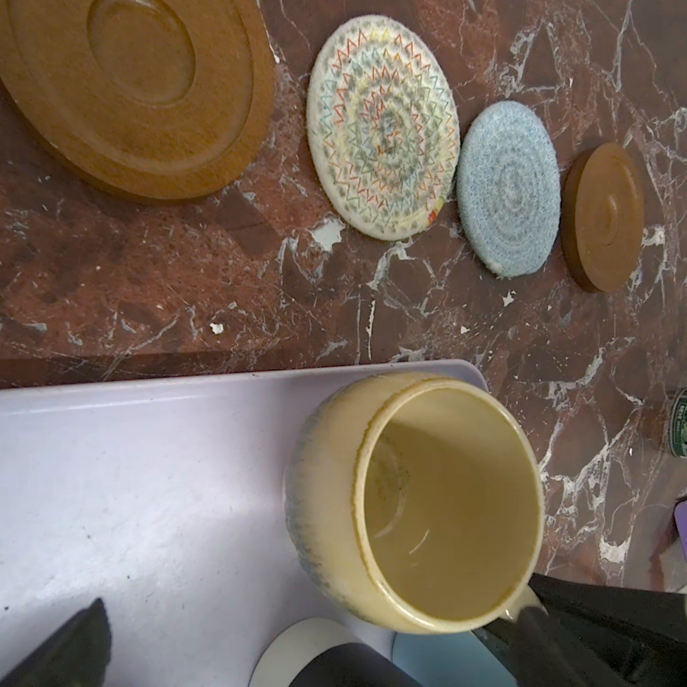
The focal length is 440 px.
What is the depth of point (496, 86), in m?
0.289
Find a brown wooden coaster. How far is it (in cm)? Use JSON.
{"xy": [136, 77], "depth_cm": 17.3}
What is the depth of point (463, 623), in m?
0.155
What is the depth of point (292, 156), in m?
0.218
